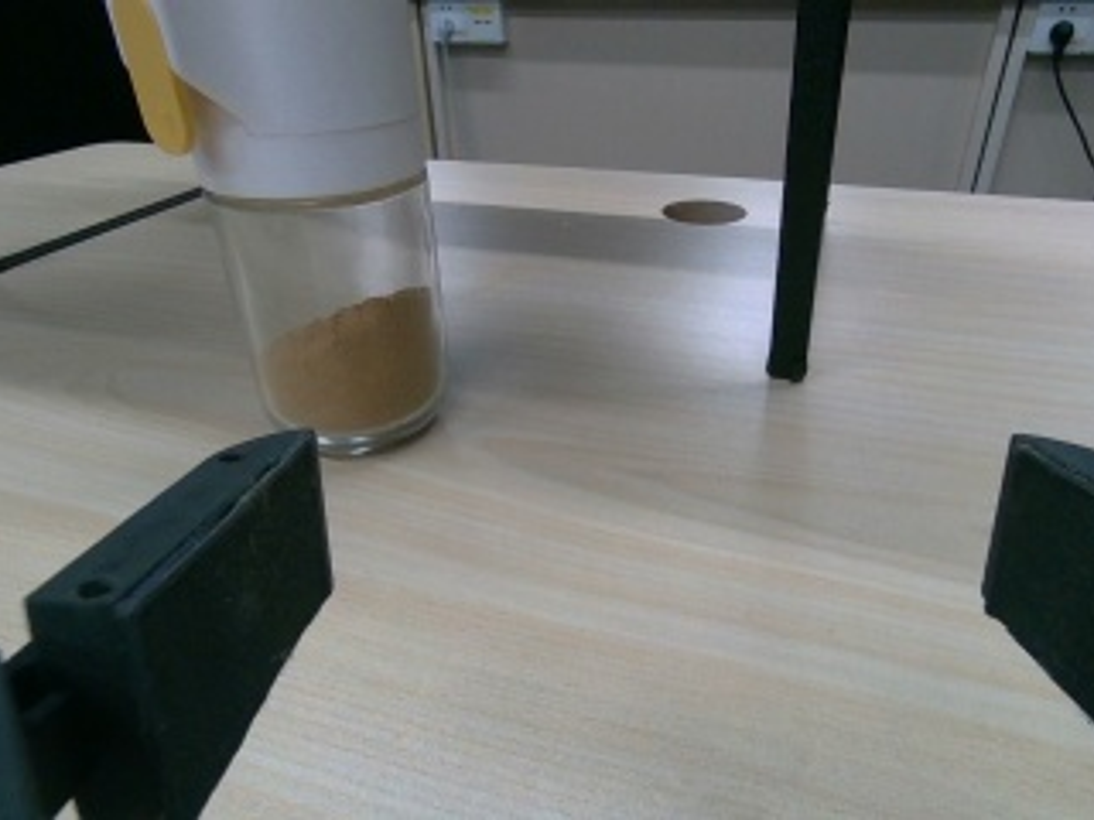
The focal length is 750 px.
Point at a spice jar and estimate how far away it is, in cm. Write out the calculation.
Position in the image: (329, 257)
Edges: (245, 326), (439, 309)
Span in pixels = √((439 − 245)² + (326 − 309)²) = 195 px
Physical span ≈ 6.4 cm
Depth = focal length × physical span / span in pixels = 750 × 6.4 / 195 = 24.6 cm
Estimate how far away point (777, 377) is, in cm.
31.1
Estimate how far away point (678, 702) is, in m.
0.176
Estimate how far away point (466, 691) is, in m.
0.179
